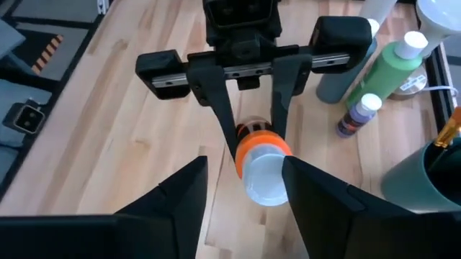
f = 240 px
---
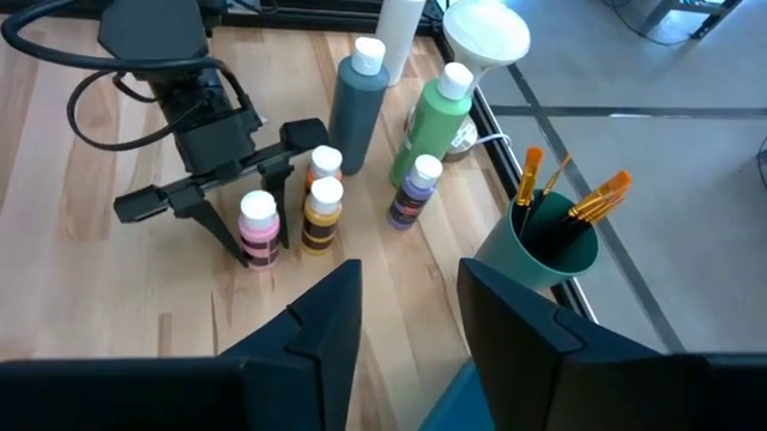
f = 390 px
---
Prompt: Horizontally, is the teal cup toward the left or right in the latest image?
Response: right

